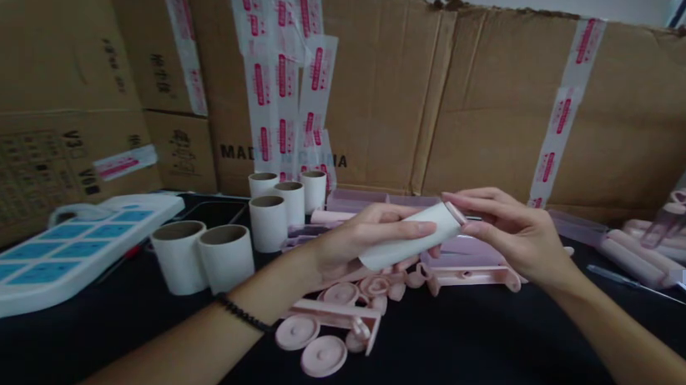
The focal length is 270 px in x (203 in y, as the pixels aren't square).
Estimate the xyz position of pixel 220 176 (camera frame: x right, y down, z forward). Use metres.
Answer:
(-0.231, -0.045, 0.626)

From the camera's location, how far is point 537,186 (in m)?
0.49

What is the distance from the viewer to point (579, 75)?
0.35 meters

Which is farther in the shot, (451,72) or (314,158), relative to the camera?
(314,158)

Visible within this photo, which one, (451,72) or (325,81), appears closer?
(451,72)

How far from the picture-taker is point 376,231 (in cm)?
23.2

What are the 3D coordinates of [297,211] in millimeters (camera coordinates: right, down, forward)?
(-69, 39, 497)

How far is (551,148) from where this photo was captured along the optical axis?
43.6 centimetres

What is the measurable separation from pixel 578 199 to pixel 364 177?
0.48m

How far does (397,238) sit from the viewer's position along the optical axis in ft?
0.76

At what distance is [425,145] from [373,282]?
31.5 centimetres

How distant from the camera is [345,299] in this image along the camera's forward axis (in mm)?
339

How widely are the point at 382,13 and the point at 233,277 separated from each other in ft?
1.63

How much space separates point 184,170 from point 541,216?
24.39 inches

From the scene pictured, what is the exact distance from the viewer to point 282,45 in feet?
1.42

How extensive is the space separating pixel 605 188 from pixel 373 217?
1.840 ft

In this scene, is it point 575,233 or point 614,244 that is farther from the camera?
point 575,233

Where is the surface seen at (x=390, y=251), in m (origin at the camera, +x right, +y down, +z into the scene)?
(0.043, 0.071, 0.252)

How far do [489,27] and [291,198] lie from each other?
46.9cm

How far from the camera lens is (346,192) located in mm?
576

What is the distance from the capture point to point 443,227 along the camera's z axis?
22.8 centimetres
